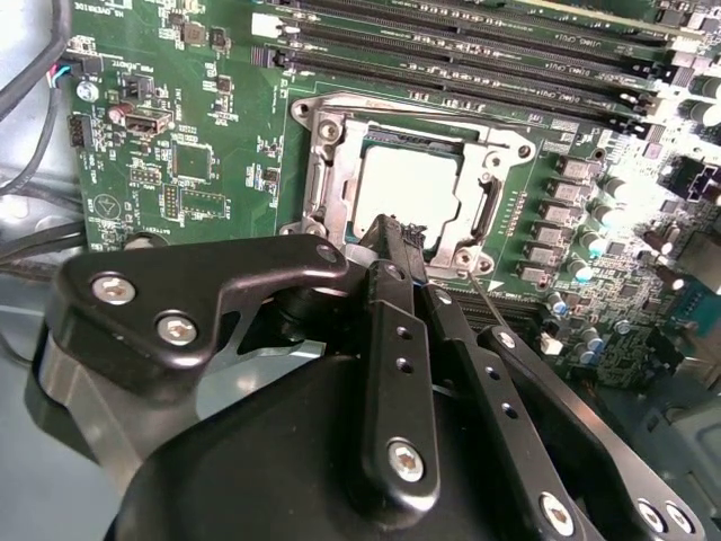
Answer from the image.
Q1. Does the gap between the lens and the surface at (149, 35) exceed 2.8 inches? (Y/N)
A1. Y

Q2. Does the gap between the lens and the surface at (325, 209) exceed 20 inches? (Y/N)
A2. N

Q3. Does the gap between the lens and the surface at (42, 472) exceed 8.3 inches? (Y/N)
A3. N

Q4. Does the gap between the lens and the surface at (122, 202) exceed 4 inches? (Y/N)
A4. Y

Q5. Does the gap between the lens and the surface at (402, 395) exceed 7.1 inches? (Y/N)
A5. N

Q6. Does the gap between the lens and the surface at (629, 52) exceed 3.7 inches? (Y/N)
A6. Y

